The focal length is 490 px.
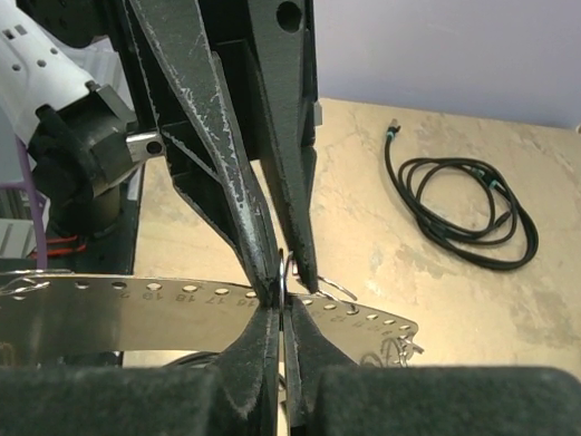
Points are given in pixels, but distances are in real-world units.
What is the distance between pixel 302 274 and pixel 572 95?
2.777 ft

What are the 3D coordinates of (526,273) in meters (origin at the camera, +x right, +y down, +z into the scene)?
(0.286, 0.067, 0.586)

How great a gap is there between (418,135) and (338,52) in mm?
169

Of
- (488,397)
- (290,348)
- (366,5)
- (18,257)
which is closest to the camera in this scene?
(488,397)

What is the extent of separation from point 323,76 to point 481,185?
0.277 metres

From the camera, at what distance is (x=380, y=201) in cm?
60.7

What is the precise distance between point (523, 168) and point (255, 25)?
0.687m

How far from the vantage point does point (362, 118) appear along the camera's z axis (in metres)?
0.708

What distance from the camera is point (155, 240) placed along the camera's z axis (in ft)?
1.631

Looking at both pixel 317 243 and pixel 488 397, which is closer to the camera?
pixel 488 397

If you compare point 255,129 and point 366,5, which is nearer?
point 255,129

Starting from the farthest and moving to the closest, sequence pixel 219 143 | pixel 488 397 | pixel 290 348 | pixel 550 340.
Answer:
pixel 550 340 → pixel 219 143 → pixel 290 348 → pixel 488 397

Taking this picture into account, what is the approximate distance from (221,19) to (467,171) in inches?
23.57

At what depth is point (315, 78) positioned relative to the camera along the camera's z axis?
0.152m

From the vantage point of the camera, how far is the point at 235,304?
0.537 ft

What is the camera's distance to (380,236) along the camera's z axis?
22.46 inches

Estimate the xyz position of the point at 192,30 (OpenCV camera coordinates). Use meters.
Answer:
(-0.028, -0.052, 0.134)

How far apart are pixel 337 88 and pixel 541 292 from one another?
15.81 inches

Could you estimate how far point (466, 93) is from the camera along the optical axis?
2.558 feet

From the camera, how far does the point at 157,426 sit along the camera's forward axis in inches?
1.25

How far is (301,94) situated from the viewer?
14.6 centimetres

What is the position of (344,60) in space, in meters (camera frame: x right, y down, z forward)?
(0.079, -0.231, 0.708)

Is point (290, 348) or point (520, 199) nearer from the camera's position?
point (290, 348)
